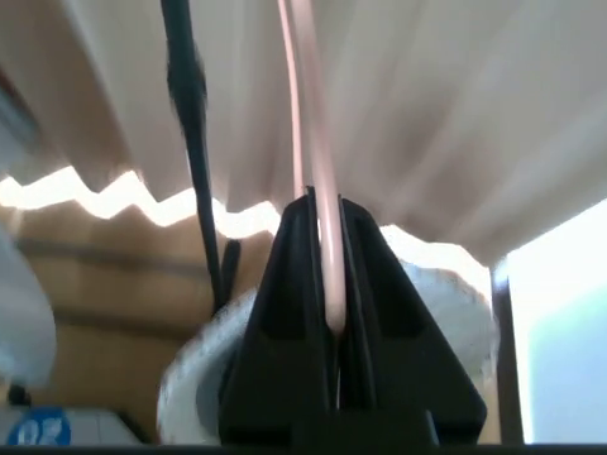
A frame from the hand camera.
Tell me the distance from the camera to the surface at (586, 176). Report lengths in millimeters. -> 780 mm
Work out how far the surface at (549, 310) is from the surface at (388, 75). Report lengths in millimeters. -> 654 mm
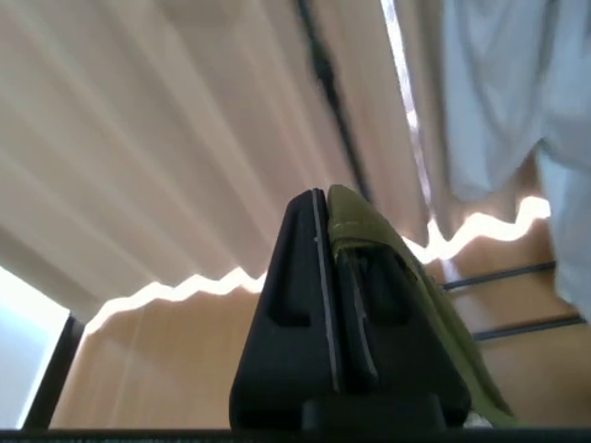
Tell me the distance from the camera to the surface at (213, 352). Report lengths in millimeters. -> 1310 mm
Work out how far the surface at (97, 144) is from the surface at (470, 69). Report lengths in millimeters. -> 835 mm
